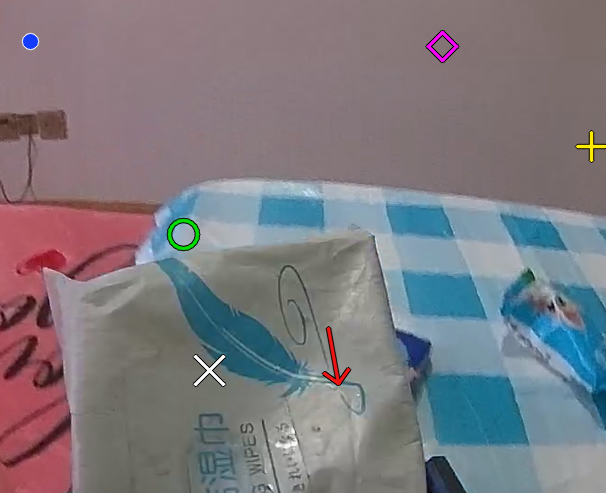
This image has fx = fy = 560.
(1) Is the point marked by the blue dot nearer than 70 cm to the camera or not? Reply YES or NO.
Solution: NO.
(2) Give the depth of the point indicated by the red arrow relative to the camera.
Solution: 12 cm.
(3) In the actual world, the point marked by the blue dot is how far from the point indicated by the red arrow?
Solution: 163 cm.
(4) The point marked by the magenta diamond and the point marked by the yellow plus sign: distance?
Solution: 52 cm.
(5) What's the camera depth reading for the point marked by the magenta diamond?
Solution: 136 cm.
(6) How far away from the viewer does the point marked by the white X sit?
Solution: 11 cm.
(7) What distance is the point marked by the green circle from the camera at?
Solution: 44 cm.
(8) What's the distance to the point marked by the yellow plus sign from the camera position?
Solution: 145 cm.
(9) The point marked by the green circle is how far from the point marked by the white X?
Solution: 34 cm.
